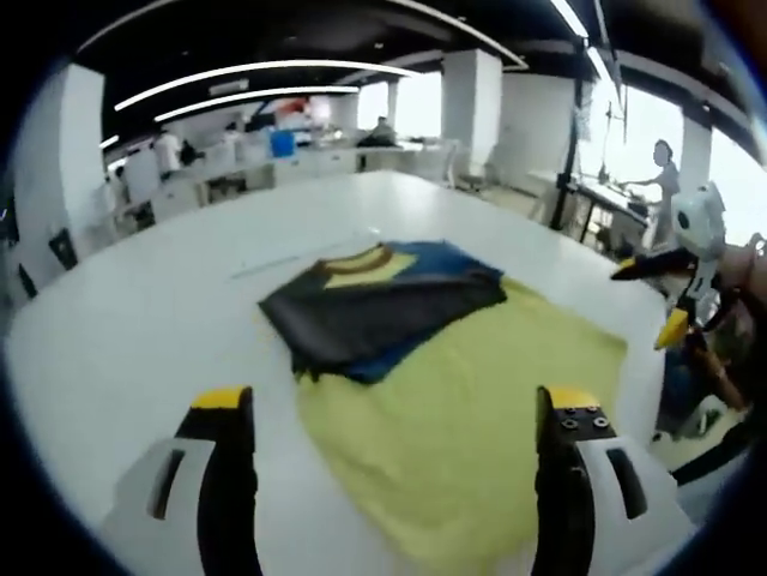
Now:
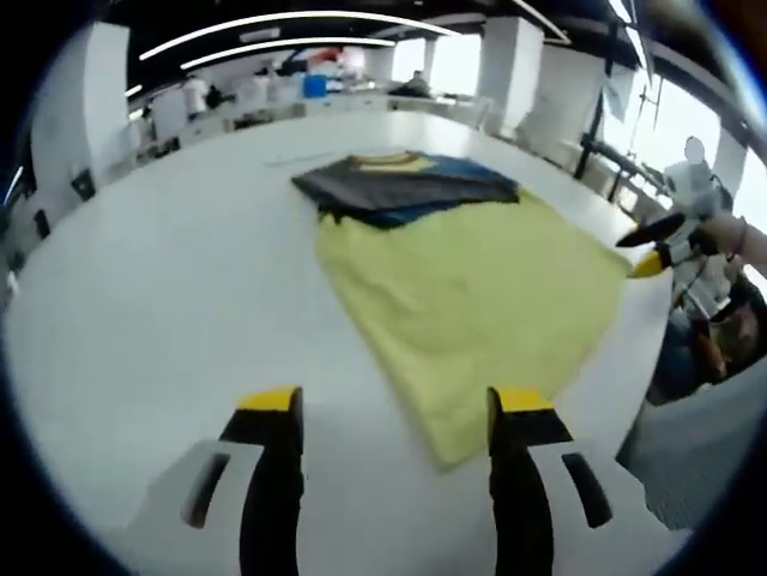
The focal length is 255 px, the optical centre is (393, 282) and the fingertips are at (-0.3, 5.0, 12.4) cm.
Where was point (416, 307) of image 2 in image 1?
[409, 484]
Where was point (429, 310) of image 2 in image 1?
[422, 485]
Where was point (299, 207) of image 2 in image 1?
[269, 340]
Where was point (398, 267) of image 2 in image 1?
[387, 435]
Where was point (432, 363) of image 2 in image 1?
[427, 535]
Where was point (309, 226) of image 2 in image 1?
[284, 373]
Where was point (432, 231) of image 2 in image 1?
[417, 372]
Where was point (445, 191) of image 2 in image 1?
[426, 310]
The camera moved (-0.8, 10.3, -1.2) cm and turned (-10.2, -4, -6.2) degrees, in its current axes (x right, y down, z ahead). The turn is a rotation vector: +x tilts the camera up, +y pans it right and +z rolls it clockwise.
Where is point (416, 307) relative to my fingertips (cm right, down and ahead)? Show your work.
In image 1: (409, 484)
Lens distortion: too large to triangulate
Depth by eye ≈ 17.6 cm
Right of the camera = (x − centre x) × depth / focal length = (416 − 393) × 17.6 / 255 = 1.6 cm
Down from the camera = (y − centre y) × depth / focal length = (307 − 282) × 17.6 / 255 = 1.7 cm
Offset = (right, down, depth) − fingertips = (1.6, 1.7, 17.6) − (-0.3, 5.0, 12.4) = (1.9, -3.3, 5.2) cm
If I closed now, would that point be between the fingertips? no
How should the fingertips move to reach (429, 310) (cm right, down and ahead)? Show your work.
In image 1: (422, 485)
Lens distortion: too large to triangulate
Depth by eye ≈ 17.6 cm
Right of the camera = (x − centre x) × depth / focal length = (429 − 393) × 17.6 / 255 = 2.5 cm
Down from the camera = (y − centre y) × depth / focal length = (310 − 282) × 17.6 / 255 = 1.9 cm
Offset = (right, down, depth) − fingertips = (2.5, 1.9, 17.6) − (-0.3, 5.0, 12.4) = (2.8, -3.1, 5.2) cm
If I closed now, would that point be between the fingertips? no
